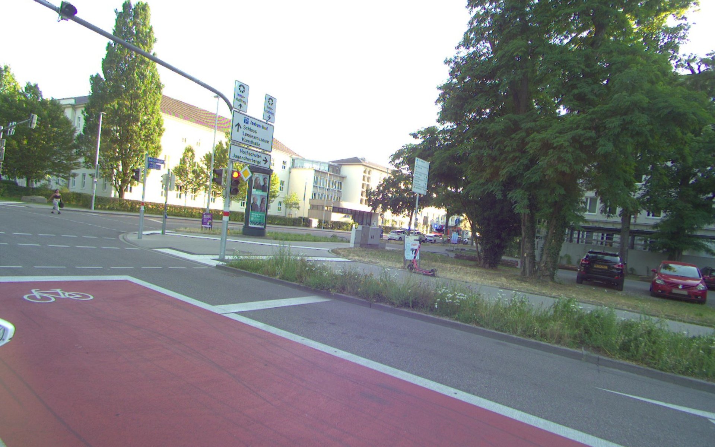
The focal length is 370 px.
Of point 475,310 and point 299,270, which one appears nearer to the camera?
point 475,310

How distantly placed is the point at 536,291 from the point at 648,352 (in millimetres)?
5592

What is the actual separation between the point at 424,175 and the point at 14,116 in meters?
43.7

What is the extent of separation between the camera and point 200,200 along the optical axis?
59417 millimetres

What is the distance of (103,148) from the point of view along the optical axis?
36581 millimetres

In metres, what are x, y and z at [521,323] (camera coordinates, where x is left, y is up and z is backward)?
(-3.06, -1.62, -6.92)

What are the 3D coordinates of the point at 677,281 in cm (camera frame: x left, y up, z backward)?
(-1310, -190, -1511)

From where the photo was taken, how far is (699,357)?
5488mm

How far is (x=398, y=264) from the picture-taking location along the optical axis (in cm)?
1520

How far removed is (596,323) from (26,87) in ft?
168

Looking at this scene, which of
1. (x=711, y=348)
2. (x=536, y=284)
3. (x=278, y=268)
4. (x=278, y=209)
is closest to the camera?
(x=711, y=348)

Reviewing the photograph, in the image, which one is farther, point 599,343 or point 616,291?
point 616,291

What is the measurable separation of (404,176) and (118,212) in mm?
28579

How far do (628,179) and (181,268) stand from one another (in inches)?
569

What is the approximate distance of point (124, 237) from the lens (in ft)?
54.4

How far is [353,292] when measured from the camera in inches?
341

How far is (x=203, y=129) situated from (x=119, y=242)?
162ft

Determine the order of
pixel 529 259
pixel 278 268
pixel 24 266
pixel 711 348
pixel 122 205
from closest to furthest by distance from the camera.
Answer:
pixel 711 348
pixel 24 266
pixel 278 268
pixel 529 259
pixel 122 205

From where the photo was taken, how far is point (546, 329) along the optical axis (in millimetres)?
6567

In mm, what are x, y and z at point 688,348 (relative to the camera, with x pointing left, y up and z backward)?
(-5134, -1729, -5736)

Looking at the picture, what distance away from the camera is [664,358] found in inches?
220

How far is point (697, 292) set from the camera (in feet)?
48.0

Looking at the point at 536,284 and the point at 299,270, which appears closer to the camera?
the point at 299,270
